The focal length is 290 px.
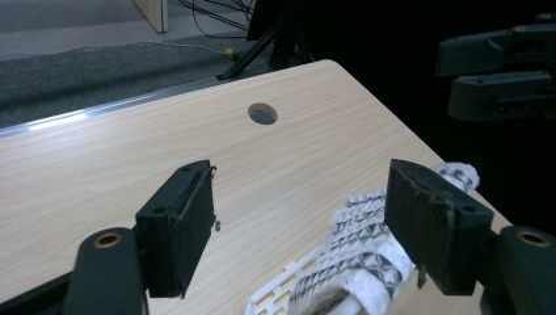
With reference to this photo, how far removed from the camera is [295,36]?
4.591 feet

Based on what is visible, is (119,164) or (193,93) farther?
(193,93)

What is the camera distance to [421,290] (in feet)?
1.145

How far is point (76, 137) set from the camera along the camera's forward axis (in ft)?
1.134

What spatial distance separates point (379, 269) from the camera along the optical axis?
5.14 inches

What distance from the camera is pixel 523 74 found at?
14.3 cm

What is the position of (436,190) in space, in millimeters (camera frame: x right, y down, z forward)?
(44, 9, 78)

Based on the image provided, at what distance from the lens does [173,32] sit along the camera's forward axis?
1.573 m

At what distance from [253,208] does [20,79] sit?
4.288 ft

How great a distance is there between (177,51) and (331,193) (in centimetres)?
137.6

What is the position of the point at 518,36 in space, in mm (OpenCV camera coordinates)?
(149, -75, 175)

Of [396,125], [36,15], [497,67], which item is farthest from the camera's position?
[36,15]

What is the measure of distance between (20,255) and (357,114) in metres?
0.495

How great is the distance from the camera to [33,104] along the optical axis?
107.6 cm

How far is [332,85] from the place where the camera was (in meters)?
0.557

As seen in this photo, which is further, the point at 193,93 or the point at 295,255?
the point at 193,93

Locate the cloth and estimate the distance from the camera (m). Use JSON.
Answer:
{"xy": [357, 259], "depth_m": 0.142}

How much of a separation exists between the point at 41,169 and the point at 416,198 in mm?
378
